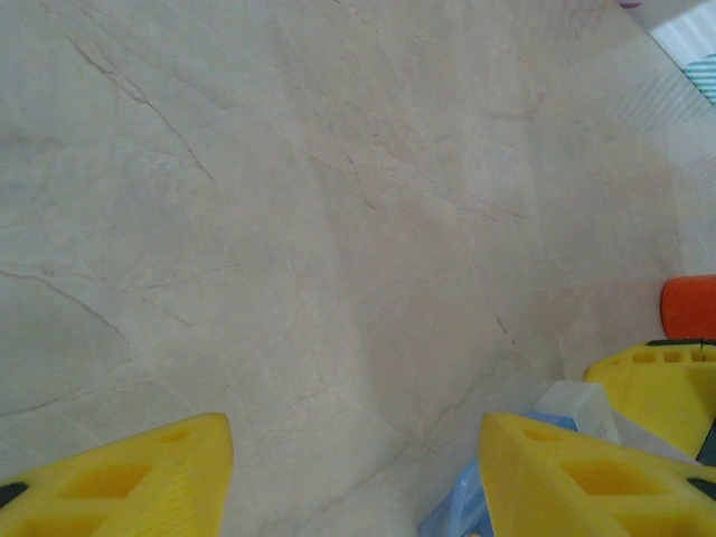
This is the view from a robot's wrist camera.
In this image, the depth of the table at (280, 224) is roughly 15.2cm.
Between the spot at (572, 443) and the spot at (660, 386), the more distant from the lens is the spot at (660, 386).
The spot at (561, 197) sits 25.0cm from the camera.
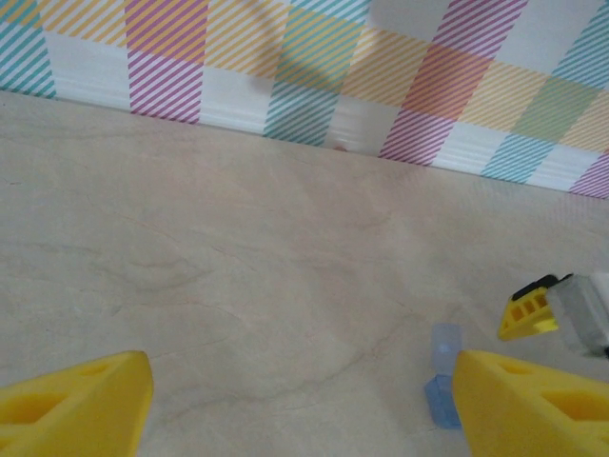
In this image, the depth of the spot at (582, 385) is roughly 6.7cm.
Between the organizer at (442, 389) and the spot at (367, 157), the more distant from the lens is the spot at (367, 157).
The spot at (191, 38) sits 43.0cm from the camera.
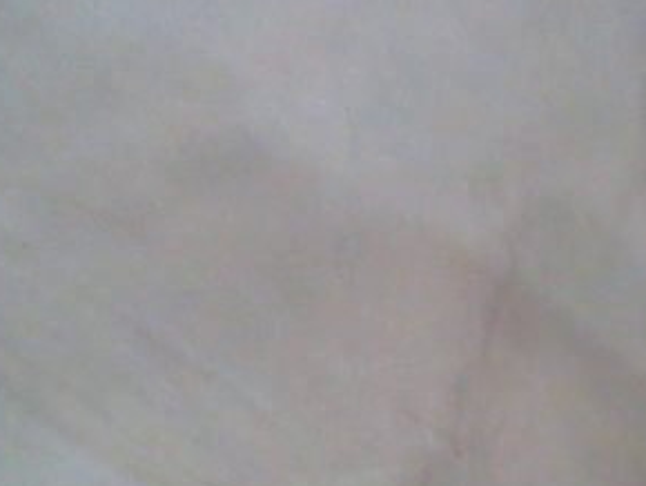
In this image, the depth of the spot at (355, 148) is roughly 22.4cm.
The spot at (428, 415) sits 20.6cm from the camera.
